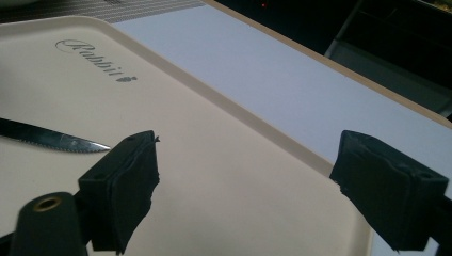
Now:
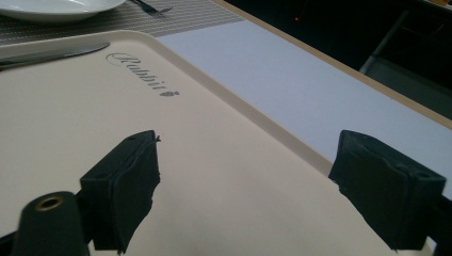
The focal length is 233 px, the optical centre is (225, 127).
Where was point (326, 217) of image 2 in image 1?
[282, 184]
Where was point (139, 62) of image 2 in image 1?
[93, 48]
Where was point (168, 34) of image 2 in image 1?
[125, 20]
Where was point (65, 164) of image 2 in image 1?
[13, 154]
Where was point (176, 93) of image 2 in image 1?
[133, 78]
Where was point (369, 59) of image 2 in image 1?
[332, 43]
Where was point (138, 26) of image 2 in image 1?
[90, 12]
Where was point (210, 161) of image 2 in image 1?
[170, 142]
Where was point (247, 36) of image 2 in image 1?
[208, 21]
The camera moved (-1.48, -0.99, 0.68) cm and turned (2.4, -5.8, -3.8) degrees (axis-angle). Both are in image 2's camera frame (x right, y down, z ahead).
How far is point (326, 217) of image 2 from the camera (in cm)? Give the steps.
Same point in image 1: (282, 184)
Lens distortion: small
Corrected for the turn = (282, 184) rotated by (-2.4, 5.8, 3.8) degrees = (304, 201)
Disparity in x = 304 - 326 = -22 px
Pixels from centre = 304 - 225 = 79 px
Depth = (focal length * move right - pixels from centre * move ahead) / disparity = (233 * (-1.48) - 79 * 0.68) / (-22) = (-344.84 - 53.72) / (-22) = -398.56 / (-22) = 18.1 cm
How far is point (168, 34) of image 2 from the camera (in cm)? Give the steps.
Same point in image 1: (125, 20)
Lens distortion: small
Corrected for the turn = (125, 20) rotated by (-2.4, 5.8, 3.8) degrees = (160, 30)
Disparity in x = 160 - 168 = -8 px, too small to triangulate
Depth ≈ 34.6 cm
